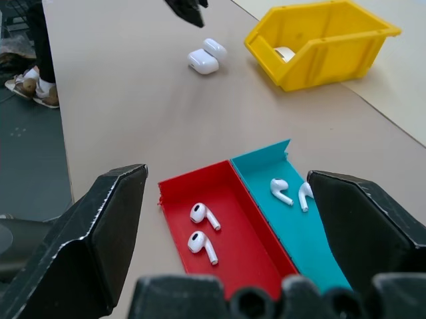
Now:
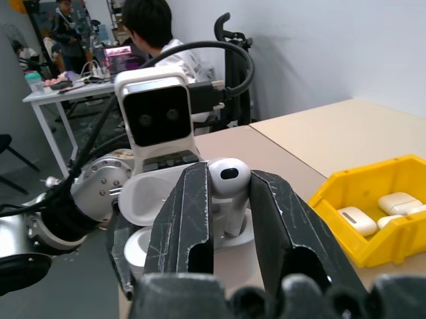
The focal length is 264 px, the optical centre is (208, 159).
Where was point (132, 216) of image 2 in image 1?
out of view
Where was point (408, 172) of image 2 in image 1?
[340, 18]
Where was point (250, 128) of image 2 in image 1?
out of view
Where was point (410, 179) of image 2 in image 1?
[340, 25]
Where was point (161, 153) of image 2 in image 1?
out of view
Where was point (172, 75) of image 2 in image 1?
out of view
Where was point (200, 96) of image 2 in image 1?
out of view
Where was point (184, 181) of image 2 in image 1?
on the gripper
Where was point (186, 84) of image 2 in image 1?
out of view
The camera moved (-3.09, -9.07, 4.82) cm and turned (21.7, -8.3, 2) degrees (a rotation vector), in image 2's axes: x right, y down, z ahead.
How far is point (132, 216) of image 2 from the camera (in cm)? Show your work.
In image 1: out of view, so can't triangulate
Estimated depth ≈ 13.5 cm
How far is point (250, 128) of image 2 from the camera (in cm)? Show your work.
In image 1: out of view, so can't triangulate
Estimated depth ≈ 75.5 cm
